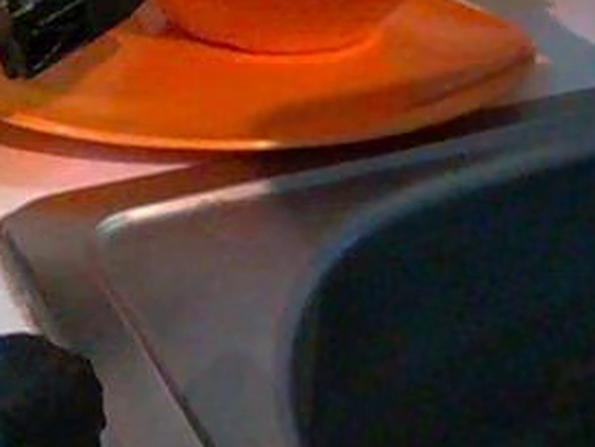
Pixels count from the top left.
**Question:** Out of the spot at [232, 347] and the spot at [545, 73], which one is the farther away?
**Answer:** spot at [545, 73]

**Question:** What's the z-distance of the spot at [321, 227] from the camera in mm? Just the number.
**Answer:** 268

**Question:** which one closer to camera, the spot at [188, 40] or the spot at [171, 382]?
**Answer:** spot at [171, 382]

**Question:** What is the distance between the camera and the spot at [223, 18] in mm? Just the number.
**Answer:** 339

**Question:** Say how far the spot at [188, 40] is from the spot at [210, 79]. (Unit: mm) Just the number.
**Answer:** 40

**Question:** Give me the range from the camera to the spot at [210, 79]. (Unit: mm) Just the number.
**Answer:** 334

